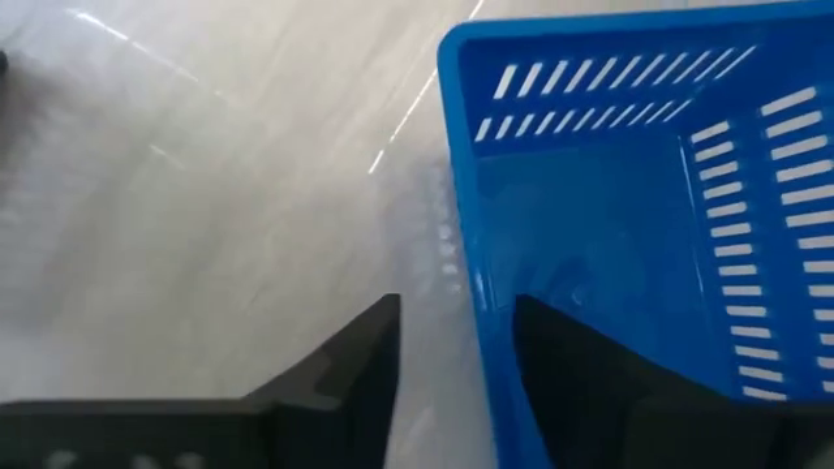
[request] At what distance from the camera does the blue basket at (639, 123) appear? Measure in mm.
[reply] Around 161 mm.
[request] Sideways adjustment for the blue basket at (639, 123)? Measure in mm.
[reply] Right 73 mm.
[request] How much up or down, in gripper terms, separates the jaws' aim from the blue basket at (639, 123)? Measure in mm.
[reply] Up 42 mm.
